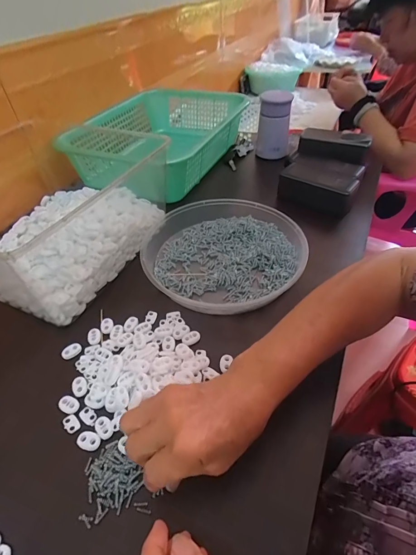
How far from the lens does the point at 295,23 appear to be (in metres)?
1.879

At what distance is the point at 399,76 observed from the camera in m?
1.003

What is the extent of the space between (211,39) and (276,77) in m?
0.393

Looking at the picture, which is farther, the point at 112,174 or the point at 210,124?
the point at 210,124

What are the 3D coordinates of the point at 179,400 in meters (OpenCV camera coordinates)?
(-0.023, 0.097, 0.248)

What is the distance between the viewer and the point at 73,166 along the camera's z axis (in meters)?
0.653

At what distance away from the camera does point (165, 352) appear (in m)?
0.366

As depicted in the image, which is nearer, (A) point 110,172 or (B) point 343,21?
(A) point 110,172

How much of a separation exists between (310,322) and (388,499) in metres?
0.200

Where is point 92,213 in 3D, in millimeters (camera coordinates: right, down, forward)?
(-177, -97, 484)

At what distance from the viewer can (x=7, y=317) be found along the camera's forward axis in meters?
0.447

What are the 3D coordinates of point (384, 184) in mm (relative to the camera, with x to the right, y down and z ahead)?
(499, -264, 897)

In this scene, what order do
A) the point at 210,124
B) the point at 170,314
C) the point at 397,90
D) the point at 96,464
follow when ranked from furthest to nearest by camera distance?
the point at 397,90, the point at 210,124, the point at 170,314, the point at 96,464

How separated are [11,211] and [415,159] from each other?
0.977 meters

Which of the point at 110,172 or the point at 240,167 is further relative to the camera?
the point at 240,167

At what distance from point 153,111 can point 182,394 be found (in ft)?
2.619

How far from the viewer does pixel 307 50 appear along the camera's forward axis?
1705 mm

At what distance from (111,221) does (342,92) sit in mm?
889

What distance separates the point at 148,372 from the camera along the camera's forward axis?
0.342m

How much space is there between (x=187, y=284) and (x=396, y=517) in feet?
1.076

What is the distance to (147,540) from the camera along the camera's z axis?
0.705ft

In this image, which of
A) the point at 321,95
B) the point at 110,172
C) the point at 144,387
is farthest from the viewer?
the point at 321,95

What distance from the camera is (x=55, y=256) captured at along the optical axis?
433 millimetres
